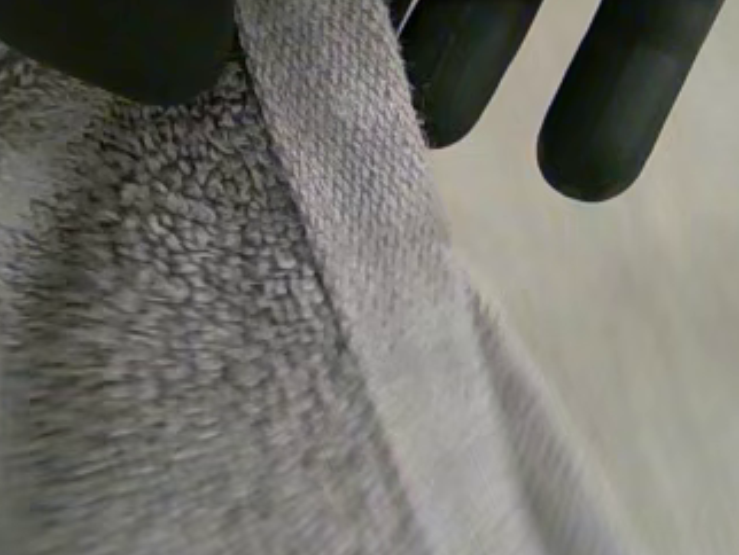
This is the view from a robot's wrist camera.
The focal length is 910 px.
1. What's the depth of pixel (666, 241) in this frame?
approximately 0.618m
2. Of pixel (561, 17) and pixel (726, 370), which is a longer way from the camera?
pixel (561, 17)
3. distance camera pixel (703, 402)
approximately 0.583m
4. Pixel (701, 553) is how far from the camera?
approximately 0.558m
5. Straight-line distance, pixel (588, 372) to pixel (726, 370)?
approximately 0.083m
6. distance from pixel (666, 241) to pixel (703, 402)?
approximately 0.107m
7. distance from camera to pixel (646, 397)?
approximately 0.592m
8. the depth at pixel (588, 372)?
approximately 0.606m
